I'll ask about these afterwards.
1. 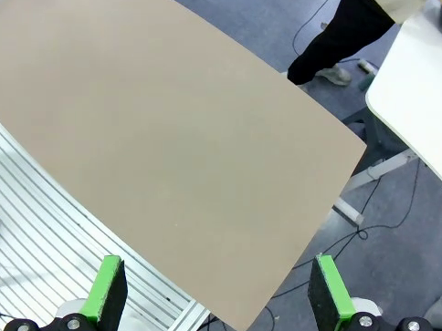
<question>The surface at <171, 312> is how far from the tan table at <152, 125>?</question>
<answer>approximately 47.5 centimetres</answer>
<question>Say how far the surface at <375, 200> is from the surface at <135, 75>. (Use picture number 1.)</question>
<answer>approximately 158.3 centimetres</answer>
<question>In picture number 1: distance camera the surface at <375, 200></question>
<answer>approximately 181.9 centimetres</answer>
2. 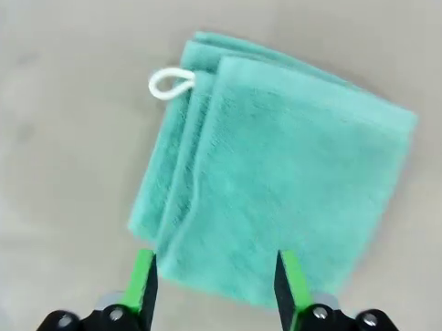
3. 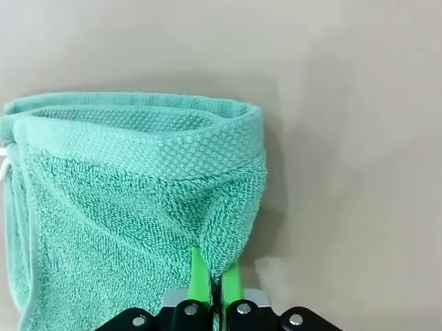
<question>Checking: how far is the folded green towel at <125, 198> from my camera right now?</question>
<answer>approximately 13.9 centimetres</answer>
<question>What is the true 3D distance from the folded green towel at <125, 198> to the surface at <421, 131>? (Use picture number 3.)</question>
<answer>approximately 13.4 centimetres</answer>
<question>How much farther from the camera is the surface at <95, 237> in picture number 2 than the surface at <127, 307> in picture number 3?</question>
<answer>12.1 centimetres</answer>
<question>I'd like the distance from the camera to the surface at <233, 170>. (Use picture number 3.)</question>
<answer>approximately 12.2 centimetres</answer>
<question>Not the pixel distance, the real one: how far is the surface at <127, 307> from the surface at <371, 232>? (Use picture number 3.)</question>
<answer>approximately 12.9 centimetres</answer>
